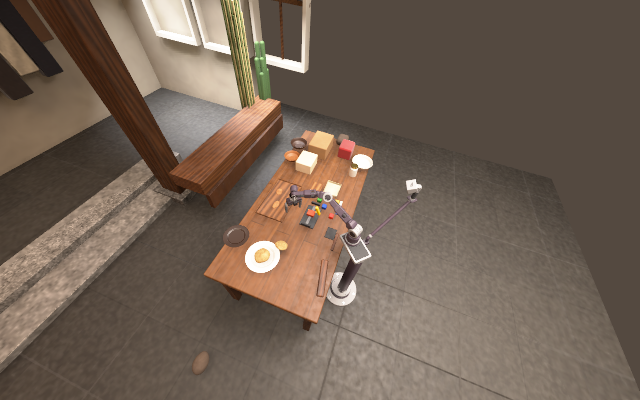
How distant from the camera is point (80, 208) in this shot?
8.783 ft

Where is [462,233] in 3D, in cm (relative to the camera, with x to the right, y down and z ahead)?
(198.2, 46.6, 313.7)

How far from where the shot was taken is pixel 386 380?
2.062 meters

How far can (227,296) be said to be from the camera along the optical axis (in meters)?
2.385

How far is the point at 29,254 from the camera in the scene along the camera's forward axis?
90.78 inches

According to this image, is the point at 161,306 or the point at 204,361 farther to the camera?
the point at 161,306

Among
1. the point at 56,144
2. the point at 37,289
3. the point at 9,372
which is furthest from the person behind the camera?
the point at 56,144

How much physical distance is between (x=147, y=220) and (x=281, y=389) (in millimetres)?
2394

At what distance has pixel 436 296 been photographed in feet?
8.433

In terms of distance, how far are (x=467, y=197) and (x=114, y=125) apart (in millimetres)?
6051

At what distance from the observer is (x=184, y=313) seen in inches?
88.79

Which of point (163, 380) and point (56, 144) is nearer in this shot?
point (163, 380)

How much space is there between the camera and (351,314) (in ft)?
7.805

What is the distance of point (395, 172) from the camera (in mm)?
3788

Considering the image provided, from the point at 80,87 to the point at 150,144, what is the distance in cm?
263.6

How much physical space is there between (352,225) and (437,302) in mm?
1687

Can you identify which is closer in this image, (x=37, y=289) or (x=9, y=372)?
(x=9, y=372)

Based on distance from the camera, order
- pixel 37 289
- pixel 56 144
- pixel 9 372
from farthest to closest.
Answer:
1. pixel 56 144
2. pixel 37 289
3. pixel 9 372

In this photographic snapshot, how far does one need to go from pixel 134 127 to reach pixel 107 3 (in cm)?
312.9

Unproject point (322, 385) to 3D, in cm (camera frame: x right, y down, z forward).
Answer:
(2.2, 164.6, 200.2)

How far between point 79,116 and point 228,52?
2652 millimetres

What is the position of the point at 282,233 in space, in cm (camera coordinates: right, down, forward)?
(-33.6, 30.1, 202.4)

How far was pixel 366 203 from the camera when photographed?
130.82 inches
